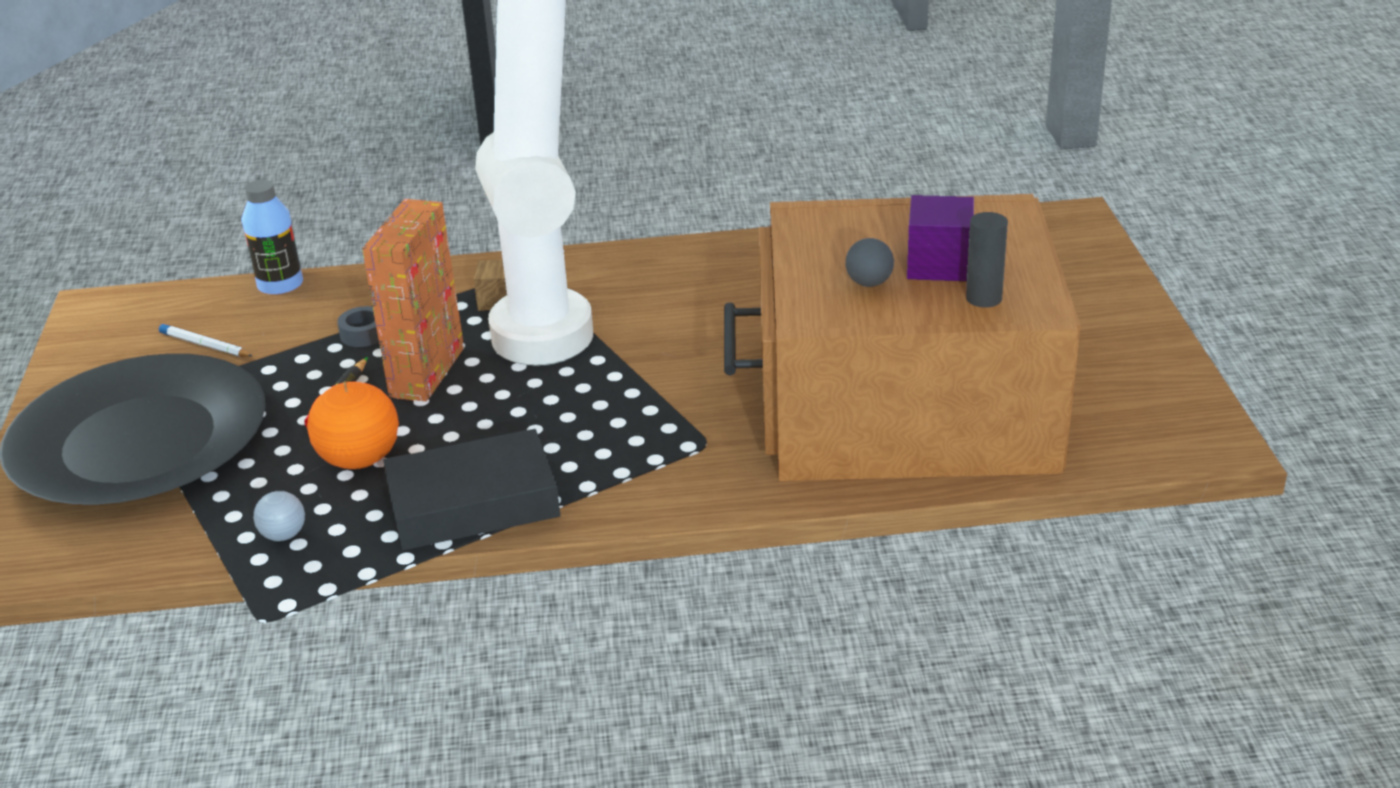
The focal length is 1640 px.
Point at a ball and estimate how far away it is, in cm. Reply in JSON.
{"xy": [869, 262], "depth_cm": 141.6}
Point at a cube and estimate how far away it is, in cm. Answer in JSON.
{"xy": [489, 283], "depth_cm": 170.7}
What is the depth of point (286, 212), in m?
1.75
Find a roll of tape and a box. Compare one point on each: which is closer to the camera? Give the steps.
Roll of tape: pixel (355, 329), depth ~ 166.9 cm
Box: pixel (471, 488), depth ~ 141.7 cm
Comparison: 141.7 < 166.9
Closer: box
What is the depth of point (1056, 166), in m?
3.51
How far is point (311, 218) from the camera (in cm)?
346.4
